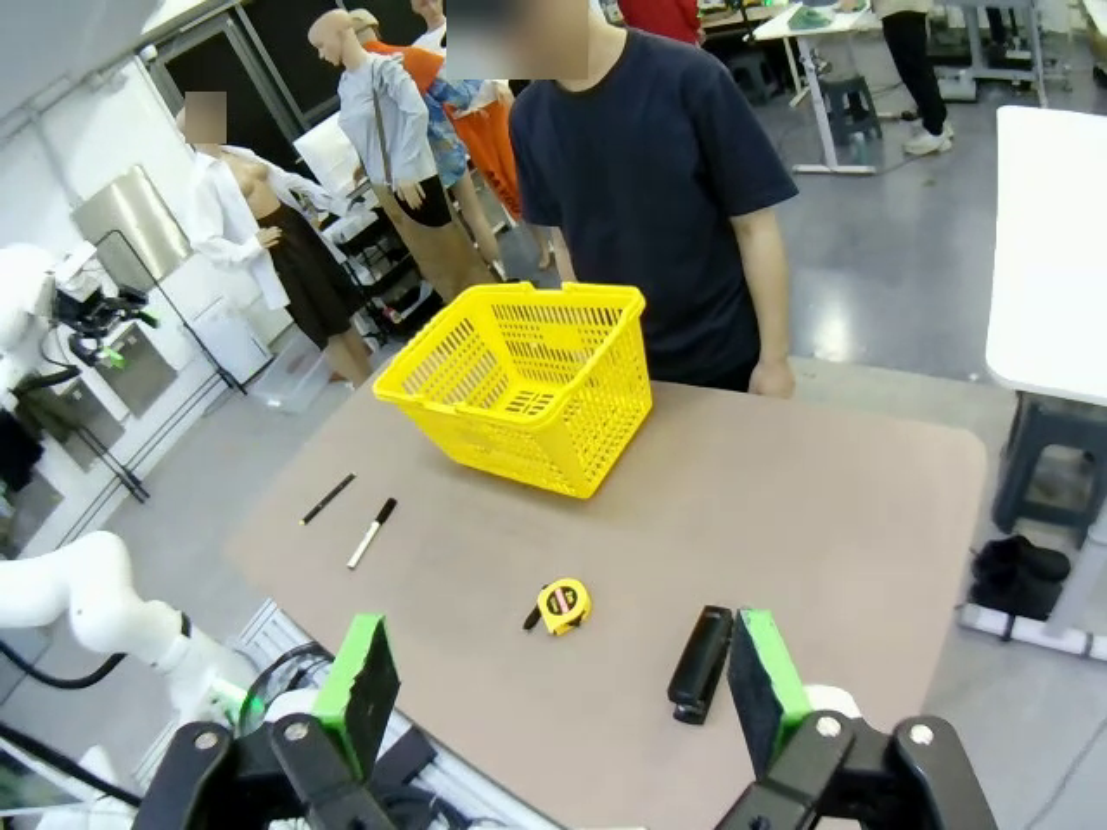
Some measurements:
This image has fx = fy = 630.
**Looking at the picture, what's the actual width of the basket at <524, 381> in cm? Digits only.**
39.5

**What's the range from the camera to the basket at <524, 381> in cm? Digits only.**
106.1

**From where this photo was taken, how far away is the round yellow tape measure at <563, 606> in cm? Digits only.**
70.5

